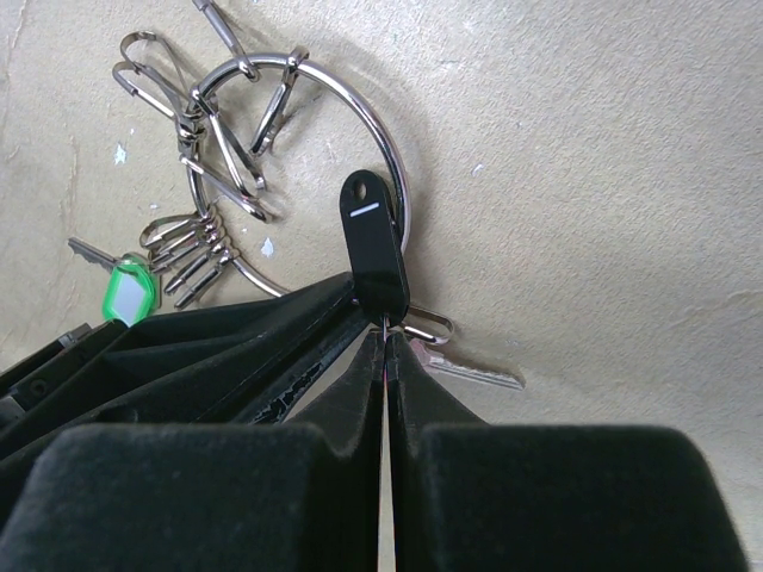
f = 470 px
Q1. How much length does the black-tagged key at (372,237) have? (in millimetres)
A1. 46

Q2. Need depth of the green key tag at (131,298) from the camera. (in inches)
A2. 8.2

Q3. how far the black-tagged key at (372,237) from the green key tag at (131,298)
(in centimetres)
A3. 13.0

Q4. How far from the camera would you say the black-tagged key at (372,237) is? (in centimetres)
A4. 14.3

